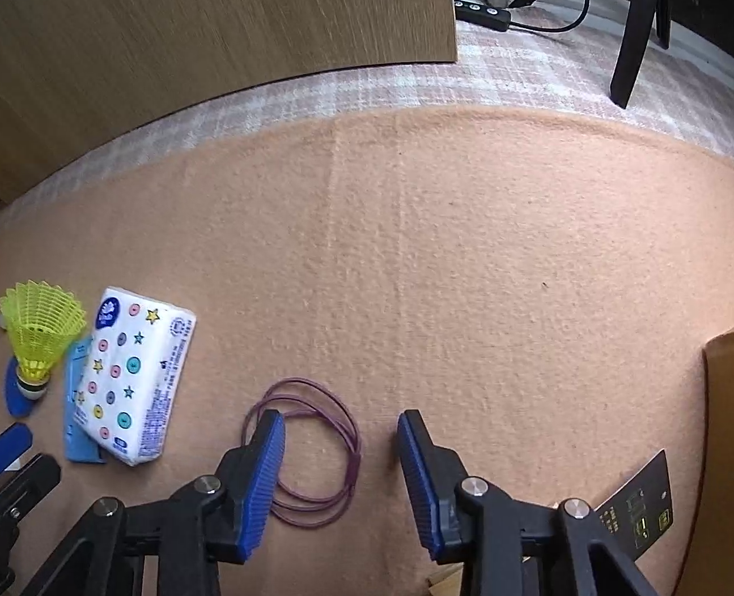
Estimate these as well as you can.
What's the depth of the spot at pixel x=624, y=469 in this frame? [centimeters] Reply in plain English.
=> The range from the camera to the spot at pixel x=624, y=469 is 10.8 centimeters.
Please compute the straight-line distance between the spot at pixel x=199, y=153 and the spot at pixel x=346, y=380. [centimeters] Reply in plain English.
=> The distance from the spot at pixel x=199, y=153 to the spot at pixel x=346, y=380 is 17.5 centimeters.
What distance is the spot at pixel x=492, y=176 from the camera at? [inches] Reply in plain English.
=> Looking through the camera, the spot at pixel x=492, y=176 is about 6.2 inches away.
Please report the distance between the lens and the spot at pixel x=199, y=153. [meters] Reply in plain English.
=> Measured from the camera, the spot at pixel x=199, y=153 is 0.198 meters away.
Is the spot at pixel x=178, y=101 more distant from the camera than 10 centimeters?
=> Yes
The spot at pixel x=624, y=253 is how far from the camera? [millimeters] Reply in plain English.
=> The spot at pixel x=624, y=253 sits 136 millimeters from the camera.
